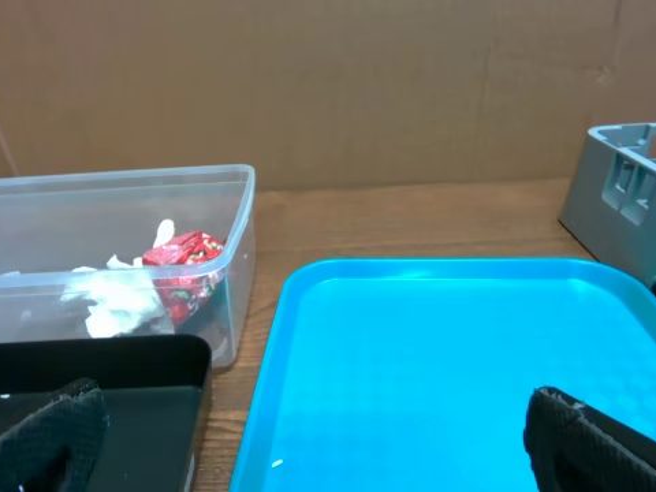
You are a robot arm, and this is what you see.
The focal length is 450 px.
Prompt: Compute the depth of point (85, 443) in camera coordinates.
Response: roughly 86 mm

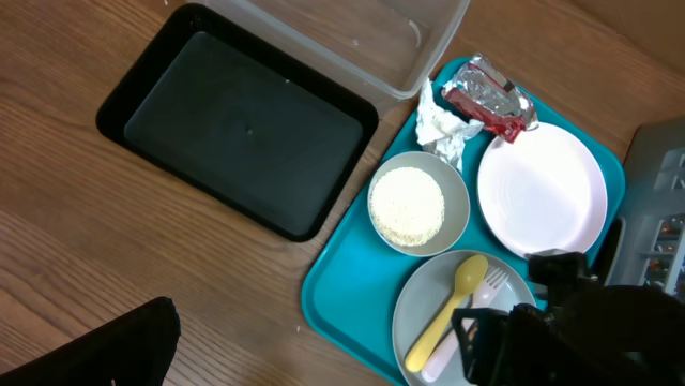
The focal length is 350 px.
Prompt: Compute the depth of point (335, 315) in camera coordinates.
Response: roughly 406 mm

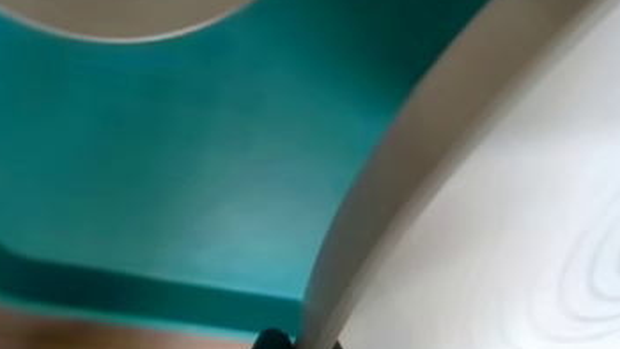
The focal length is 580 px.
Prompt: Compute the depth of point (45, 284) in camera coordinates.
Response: roughly 233 mm

